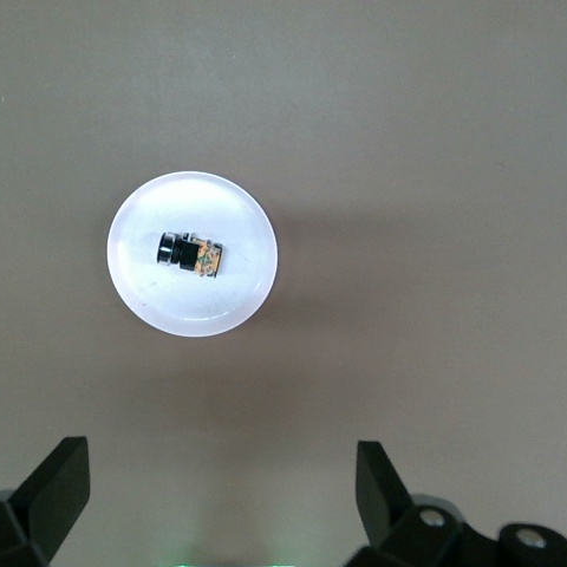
Does the plate surpass 300 mm in width?

no

Guess how far the plate is from the lens.

530 mm

